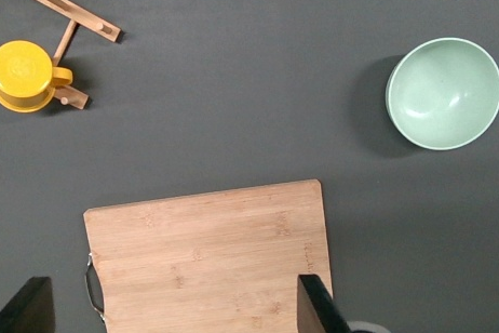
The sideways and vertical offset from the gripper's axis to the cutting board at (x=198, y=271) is 0.3 cm to the right and 15.6 cm down.
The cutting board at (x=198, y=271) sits 44.5 cm from the gripper's fingertips.
